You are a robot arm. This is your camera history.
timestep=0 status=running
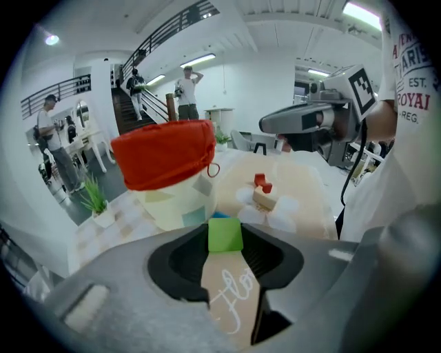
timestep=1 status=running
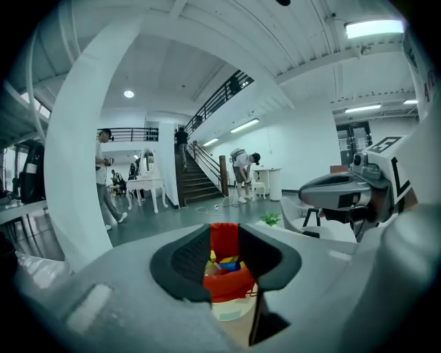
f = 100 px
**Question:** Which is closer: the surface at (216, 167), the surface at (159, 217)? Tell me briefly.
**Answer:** The nearer one is the surface at (159, 217).

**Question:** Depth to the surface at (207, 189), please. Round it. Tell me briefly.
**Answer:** Roughly 3.28m from the viewpoint.

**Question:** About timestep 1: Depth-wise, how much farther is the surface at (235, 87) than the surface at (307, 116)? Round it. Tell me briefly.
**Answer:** About 0.48m further away.

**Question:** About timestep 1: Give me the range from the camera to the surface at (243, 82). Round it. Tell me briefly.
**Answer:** Estimated at 2.35m.

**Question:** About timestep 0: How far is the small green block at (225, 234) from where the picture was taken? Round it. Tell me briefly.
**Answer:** I'd estimate 0.09m.

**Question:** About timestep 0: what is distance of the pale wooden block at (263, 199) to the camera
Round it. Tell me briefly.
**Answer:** Roughly 0.24m from the viewpoint.

